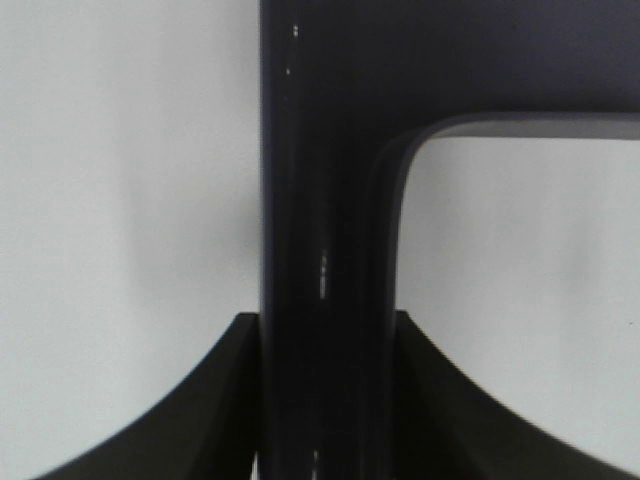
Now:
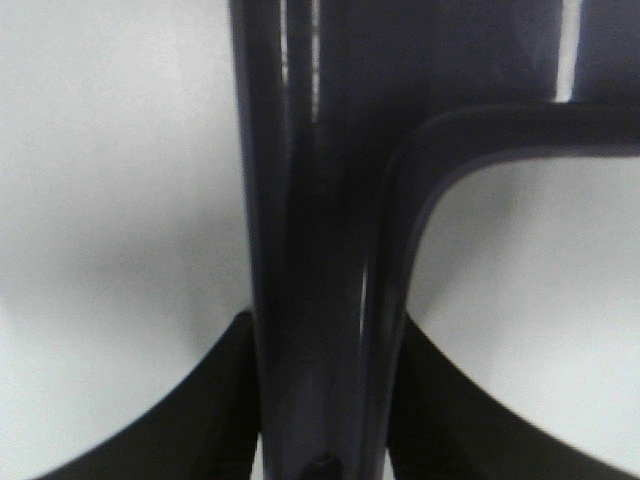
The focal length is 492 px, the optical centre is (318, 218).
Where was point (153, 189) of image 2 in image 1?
hidden
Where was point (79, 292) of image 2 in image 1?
hidden
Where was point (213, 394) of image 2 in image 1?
on the gripper
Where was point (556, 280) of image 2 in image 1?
[506, 344]
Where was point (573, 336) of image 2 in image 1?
[524, 385]
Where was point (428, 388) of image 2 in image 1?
on the gripper
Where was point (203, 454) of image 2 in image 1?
on the gripper
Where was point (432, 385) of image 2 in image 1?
on the gripper
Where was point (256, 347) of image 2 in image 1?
on the gripper
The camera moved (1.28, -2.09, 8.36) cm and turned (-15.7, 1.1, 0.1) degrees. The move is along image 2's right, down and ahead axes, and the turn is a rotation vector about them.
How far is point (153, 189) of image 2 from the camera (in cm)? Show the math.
In image 1: hidden, so can't triangulate
Depth ≈ 10.6 cm
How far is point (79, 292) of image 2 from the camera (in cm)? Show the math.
In image 1: hidden, so can't triangulate
Depth ≈ 11.7 cm
